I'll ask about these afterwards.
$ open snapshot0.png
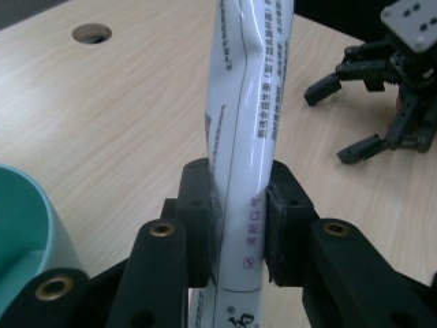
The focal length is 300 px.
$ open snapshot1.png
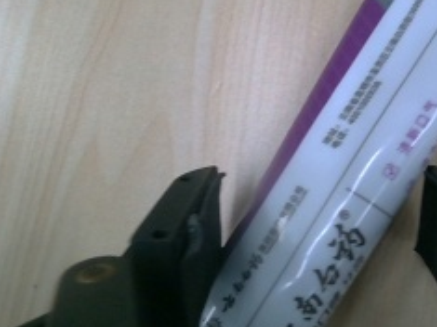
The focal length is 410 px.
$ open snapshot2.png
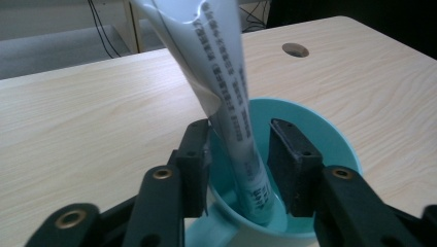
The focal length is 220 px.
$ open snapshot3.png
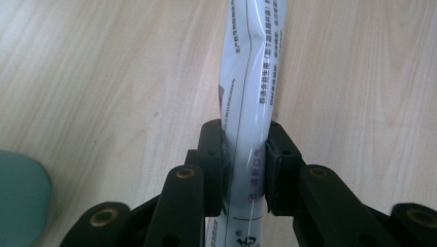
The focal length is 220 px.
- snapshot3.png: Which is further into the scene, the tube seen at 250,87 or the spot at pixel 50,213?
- the spot at pixel 50,213
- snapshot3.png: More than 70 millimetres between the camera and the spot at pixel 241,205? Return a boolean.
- true
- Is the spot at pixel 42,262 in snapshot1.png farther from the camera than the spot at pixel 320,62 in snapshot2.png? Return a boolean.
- false
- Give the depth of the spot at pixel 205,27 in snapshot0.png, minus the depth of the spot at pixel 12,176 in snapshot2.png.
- 224 millimetres
